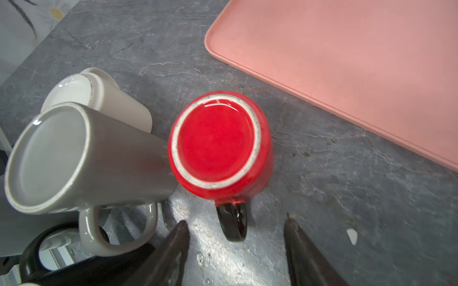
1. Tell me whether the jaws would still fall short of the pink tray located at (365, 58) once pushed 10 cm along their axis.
yes
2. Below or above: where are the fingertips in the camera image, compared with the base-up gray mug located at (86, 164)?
below
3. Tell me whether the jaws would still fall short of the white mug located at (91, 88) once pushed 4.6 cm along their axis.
yes
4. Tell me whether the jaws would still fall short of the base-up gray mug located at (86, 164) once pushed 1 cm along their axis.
yes
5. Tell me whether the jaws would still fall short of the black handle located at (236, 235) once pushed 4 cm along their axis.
no
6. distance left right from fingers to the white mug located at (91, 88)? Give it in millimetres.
left by 151 mm
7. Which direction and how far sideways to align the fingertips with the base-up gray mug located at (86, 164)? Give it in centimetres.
left by 9.7 cm
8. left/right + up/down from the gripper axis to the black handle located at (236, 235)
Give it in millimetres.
right by 2 mm, down by 43 mm
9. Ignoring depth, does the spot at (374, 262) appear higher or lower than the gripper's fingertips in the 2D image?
lower
